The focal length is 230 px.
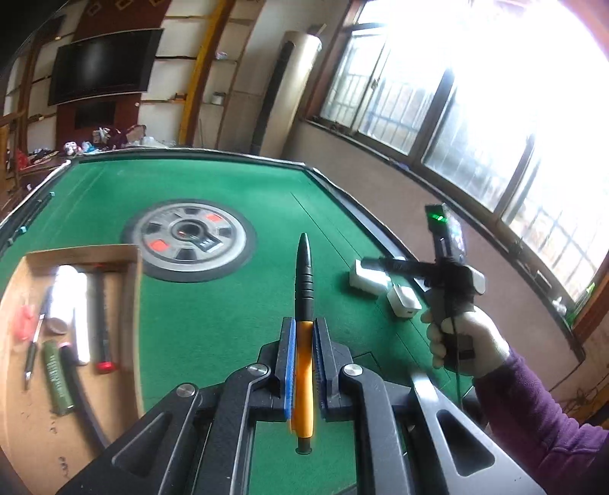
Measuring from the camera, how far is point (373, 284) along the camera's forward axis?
14.15 inches

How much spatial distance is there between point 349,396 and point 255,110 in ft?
8.186

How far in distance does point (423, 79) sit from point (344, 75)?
976mm

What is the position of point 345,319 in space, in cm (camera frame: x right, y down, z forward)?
(6.3, 7.9, 31.5)

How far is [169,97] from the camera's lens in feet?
5.199

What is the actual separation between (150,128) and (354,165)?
2.045 meters

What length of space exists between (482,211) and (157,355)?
4.282 feet

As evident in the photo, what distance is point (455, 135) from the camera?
979 mm

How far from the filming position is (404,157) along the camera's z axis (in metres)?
1.262

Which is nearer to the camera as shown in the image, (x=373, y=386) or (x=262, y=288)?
(x=373, y=386)

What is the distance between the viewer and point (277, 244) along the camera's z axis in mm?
402

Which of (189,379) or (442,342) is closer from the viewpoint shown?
(189,379)

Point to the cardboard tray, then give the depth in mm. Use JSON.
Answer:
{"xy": [129, 289], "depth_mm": 223}

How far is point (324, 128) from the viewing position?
1.751 metres

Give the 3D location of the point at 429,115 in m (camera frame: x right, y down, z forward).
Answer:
(0.777, -0.889, 1.043)

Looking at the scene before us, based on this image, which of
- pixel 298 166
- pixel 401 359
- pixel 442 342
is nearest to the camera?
pixel 442 342

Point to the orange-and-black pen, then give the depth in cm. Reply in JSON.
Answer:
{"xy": [304, 305], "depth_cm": 12.3}

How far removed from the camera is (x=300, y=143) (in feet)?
6.706

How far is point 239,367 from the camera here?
0.216 meters
